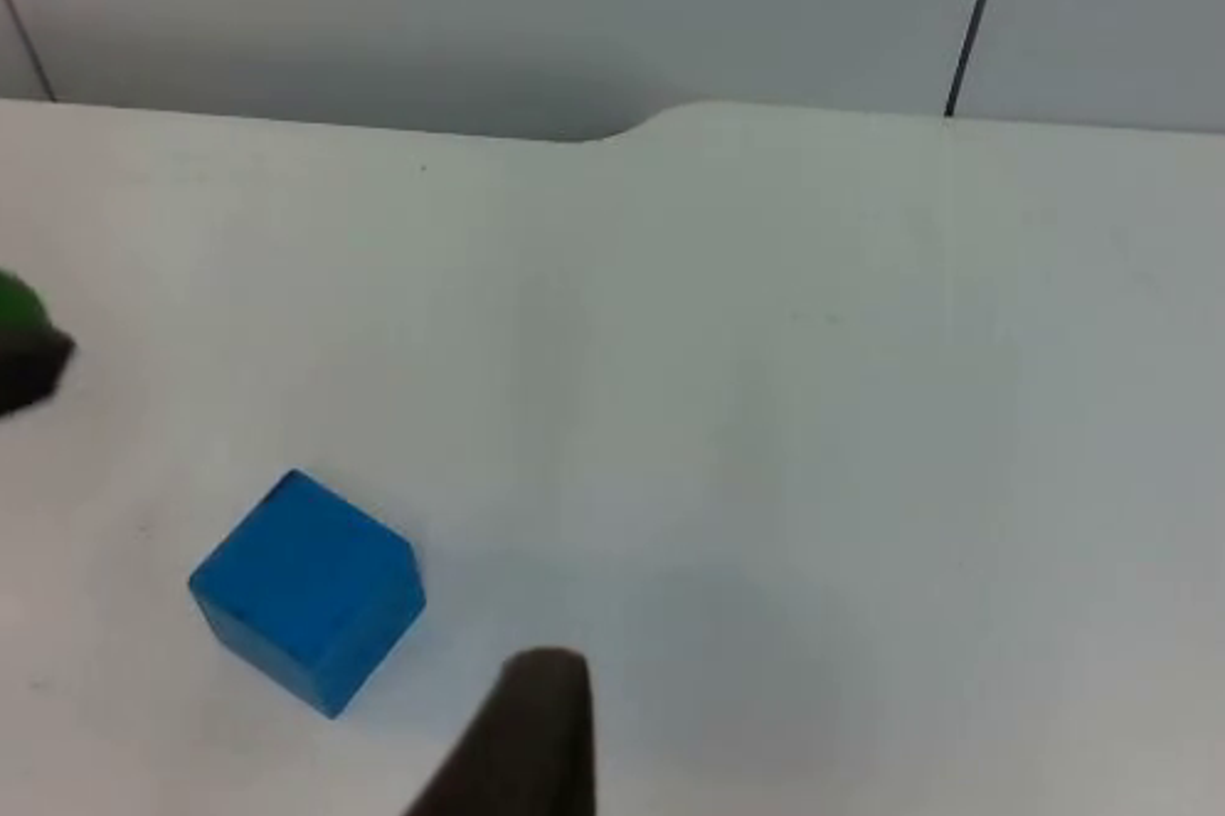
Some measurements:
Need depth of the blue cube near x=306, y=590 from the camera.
46.7 centimetres
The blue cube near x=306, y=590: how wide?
6.6 centimetres
